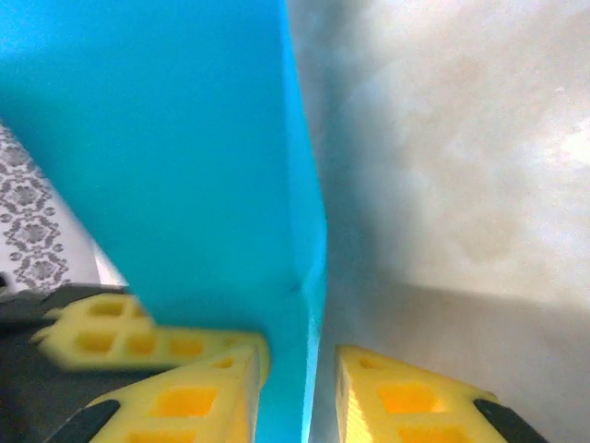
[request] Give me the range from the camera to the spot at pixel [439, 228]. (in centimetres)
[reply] 7.8 cm, roughly.
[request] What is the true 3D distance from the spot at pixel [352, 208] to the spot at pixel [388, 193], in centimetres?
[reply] I get 1.3 cm.
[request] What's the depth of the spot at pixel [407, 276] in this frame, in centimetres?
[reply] Close to 8.7 cm.
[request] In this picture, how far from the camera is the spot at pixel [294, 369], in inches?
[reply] 4.3 in.
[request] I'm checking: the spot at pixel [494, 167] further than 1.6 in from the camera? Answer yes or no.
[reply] yes
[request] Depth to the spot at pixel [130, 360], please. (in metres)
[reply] 0.095 m from the camera.
